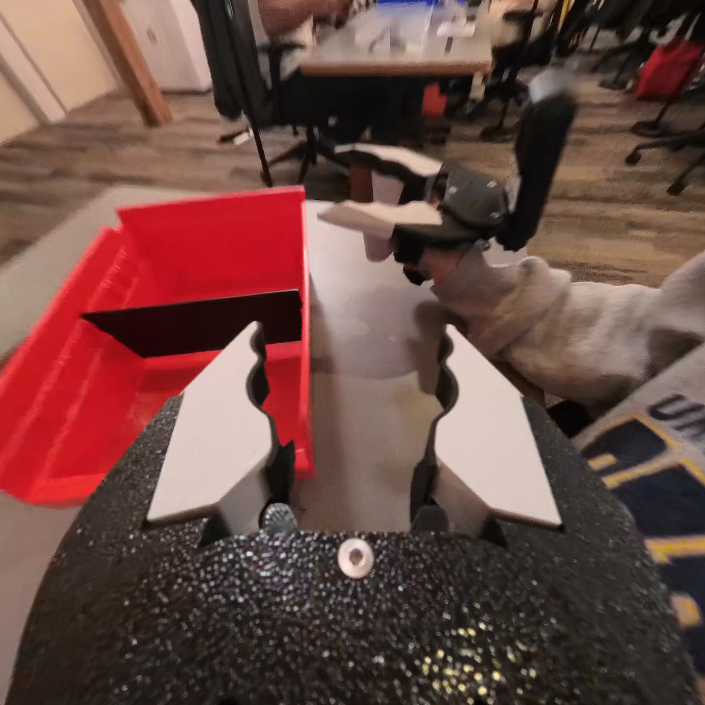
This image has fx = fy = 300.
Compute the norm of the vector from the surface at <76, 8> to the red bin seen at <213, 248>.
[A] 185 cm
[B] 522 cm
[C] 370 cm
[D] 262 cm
B
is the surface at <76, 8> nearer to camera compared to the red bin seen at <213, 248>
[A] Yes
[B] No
B
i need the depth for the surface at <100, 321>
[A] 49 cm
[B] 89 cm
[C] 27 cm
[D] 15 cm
C
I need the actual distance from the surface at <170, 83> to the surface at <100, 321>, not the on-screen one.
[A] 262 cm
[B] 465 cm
B
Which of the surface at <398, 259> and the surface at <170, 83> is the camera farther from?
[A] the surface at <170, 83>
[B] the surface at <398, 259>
A
